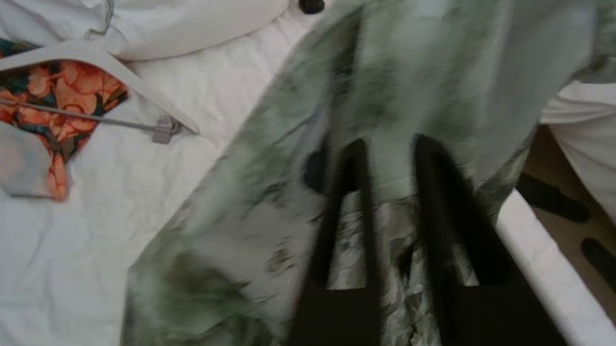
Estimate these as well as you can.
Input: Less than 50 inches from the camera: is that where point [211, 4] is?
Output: Yes
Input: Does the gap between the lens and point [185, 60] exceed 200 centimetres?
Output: No
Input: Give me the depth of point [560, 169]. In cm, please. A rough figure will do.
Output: Approx. 152 centimetres
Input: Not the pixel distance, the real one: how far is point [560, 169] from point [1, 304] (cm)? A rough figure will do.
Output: Approx. 158 centimetres
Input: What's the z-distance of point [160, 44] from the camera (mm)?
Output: Approx. 907 millimetres
